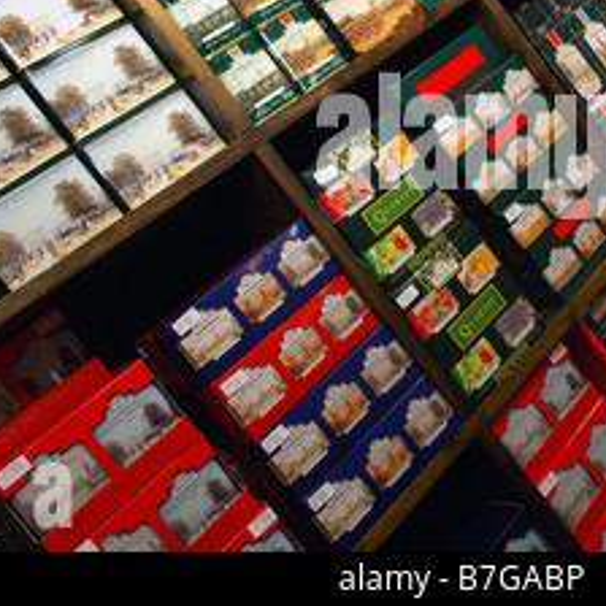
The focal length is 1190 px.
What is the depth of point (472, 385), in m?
1.361
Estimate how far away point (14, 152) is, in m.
1.133
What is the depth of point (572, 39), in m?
1.572
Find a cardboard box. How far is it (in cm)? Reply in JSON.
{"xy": [87, 455], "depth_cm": 110.0}
